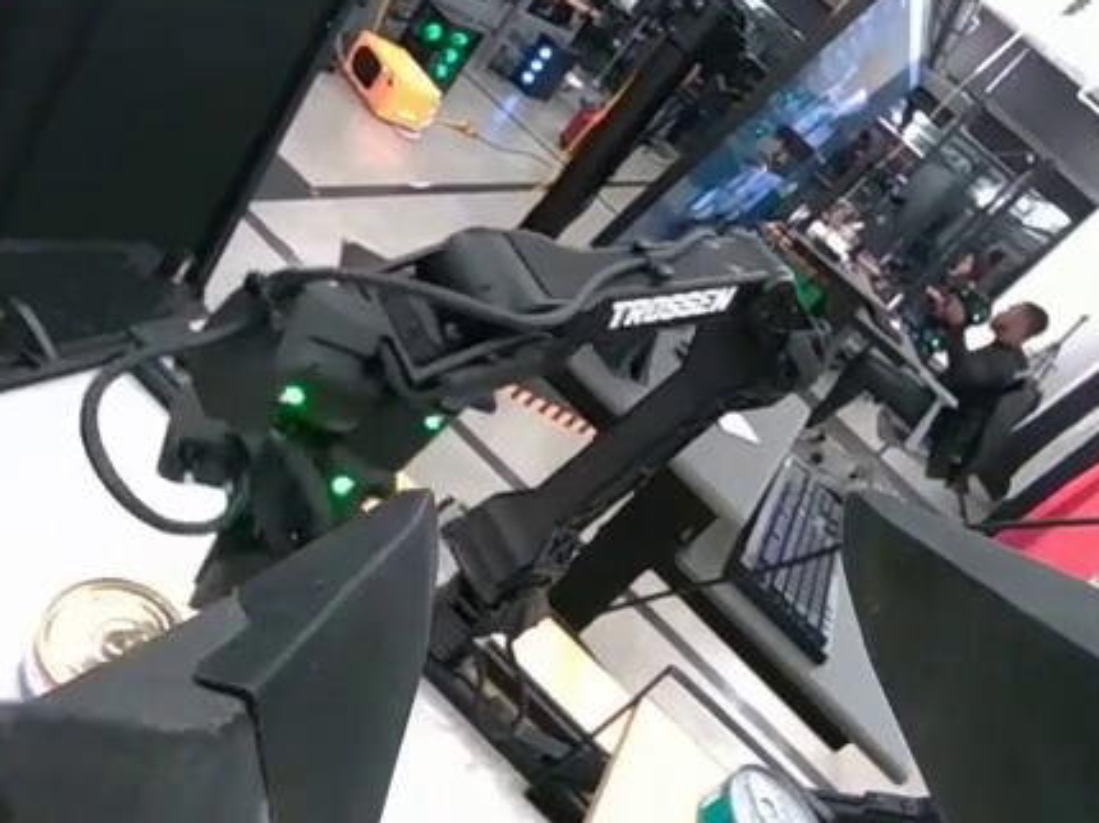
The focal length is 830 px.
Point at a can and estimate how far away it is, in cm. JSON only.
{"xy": [747, 798], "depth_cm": 52.5}
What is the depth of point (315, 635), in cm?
6.8
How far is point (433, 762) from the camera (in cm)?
64.6
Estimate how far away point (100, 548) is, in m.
0.596
